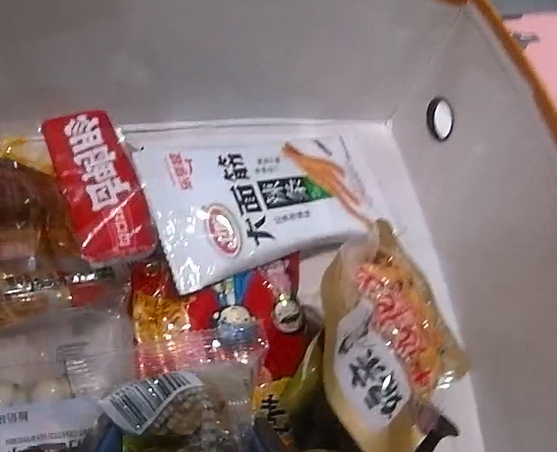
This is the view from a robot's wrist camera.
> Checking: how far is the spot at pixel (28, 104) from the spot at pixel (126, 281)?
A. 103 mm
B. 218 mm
A.
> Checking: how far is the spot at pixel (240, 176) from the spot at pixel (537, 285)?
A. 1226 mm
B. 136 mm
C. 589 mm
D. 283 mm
B.
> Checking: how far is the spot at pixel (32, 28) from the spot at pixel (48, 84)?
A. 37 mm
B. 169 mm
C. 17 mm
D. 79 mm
A.
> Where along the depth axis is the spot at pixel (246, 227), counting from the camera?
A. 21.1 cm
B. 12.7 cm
A.
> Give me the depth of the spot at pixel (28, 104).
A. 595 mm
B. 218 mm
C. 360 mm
B.
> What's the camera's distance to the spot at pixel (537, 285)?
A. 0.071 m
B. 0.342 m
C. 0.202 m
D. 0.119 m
C.
